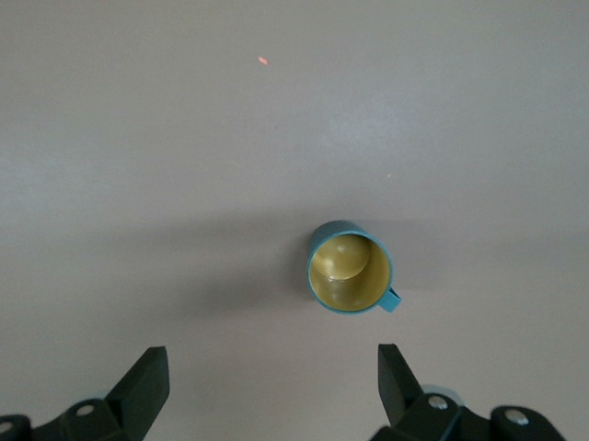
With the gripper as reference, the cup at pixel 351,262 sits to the right.
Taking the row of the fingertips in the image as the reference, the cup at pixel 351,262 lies above it.
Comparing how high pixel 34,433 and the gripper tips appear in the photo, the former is lower.
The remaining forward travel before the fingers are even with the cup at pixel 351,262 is 26.2 cm.
